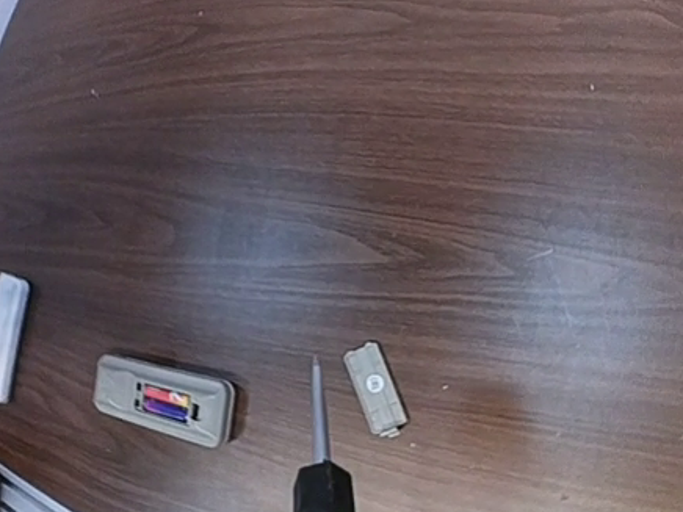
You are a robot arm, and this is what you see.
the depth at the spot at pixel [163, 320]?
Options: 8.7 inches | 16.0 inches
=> 16.0 inches
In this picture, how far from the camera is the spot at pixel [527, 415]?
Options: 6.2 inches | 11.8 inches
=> 11.8 inches
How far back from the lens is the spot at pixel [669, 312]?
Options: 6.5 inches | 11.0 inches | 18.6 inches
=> 11.0 inches
